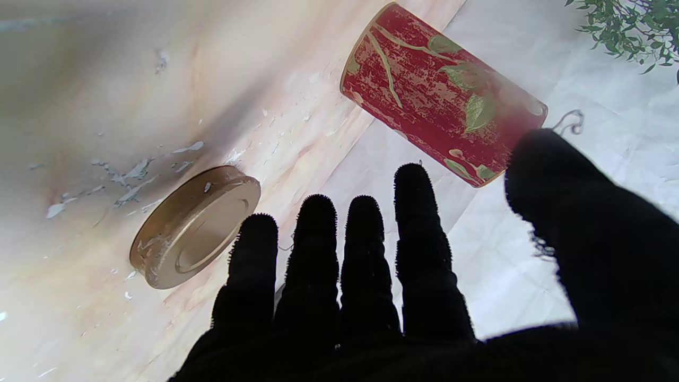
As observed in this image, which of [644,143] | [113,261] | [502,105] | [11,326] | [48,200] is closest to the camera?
[48,200]

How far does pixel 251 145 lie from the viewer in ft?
0.682

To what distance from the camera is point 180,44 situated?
10.7 centimetres

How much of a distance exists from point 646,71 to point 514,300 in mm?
526

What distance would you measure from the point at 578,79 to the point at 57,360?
80.7 cm

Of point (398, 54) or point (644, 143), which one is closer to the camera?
point (398, 54)

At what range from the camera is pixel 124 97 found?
102mm

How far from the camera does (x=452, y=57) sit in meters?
0.241

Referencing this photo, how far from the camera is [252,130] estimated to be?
19.5 cm

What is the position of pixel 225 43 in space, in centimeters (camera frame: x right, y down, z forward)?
(-5.3, -6.3, 12.6)

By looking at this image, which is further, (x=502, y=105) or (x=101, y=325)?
(x=502, y=105)

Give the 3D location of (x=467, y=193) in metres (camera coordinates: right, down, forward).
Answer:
(0.229, 0.012, 0.543)

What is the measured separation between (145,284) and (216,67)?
0.537 feet

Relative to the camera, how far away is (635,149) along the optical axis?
54.1 cm

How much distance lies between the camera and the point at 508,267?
50.2 cm

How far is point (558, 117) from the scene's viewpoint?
558 mm

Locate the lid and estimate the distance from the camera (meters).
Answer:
(194, 224), 0.165 meters

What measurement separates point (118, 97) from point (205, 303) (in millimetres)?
327
